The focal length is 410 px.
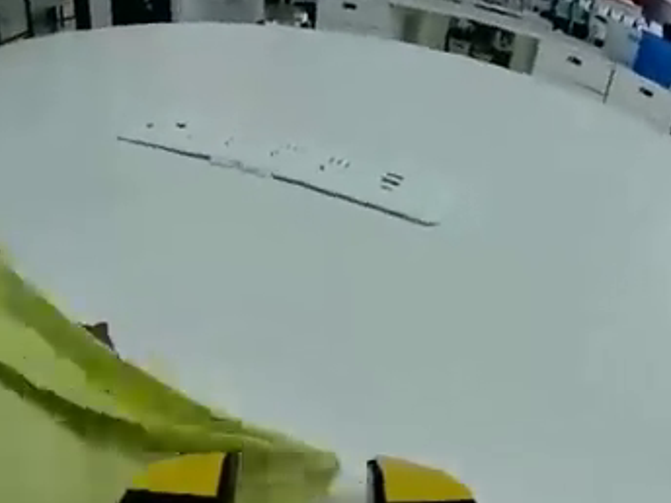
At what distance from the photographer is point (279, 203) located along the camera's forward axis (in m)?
0.263

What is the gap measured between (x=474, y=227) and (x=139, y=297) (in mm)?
207

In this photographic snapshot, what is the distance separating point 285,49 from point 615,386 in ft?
2.131

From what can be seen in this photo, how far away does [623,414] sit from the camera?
15.4 centimetres

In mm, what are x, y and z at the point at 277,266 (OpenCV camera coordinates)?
(-30, 8, 215)

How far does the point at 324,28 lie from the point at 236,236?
2047 mm

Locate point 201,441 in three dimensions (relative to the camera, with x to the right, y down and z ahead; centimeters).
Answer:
(-4.6, 6.7, 12.9)

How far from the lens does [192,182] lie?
27.8cm

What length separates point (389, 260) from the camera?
0.747ft

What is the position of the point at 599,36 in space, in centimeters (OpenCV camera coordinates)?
(335.4, -267.1, 383.2)

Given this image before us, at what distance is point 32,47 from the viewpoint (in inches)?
34.92

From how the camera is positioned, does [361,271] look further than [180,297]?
Yes

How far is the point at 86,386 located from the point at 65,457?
3.3 cm

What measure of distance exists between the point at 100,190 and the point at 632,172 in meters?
0.547

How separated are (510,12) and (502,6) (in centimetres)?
55.8

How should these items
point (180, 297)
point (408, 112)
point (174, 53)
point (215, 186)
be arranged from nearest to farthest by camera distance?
point (180, 297) < point (215, 186) < point (408, 112) < point (174, 53)

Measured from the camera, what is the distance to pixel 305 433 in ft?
0.472

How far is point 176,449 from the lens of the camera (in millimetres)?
128

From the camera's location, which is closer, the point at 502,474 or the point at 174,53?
the point at 502,474

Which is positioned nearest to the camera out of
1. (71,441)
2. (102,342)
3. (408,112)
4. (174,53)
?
(71,441)

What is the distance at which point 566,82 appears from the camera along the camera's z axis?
5.415 ft

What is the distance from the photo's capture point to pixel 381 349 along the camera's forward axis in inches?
7.03
